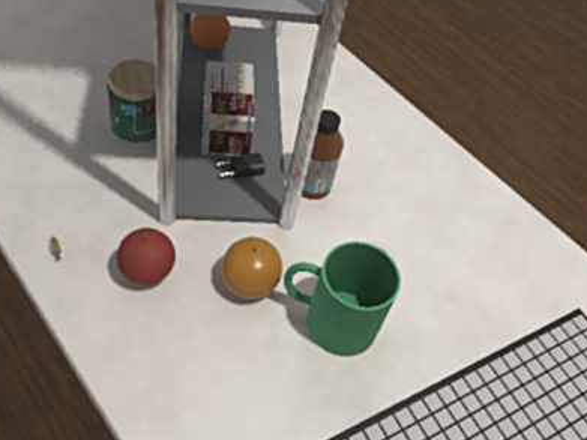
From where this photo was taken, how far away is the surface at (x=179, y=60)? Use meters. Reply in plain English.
Depth: 0.999 metres.
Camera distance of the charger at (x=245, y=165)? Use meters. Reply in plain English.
0.847 metres or so.
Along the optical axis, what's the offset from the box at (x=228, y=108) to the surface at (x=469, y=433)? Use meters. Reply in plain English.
Just about -0.148 metres.
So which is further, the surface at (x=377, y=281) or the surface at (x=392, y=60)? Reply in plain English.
The surface at (x=392, y=60) is the more distant one.
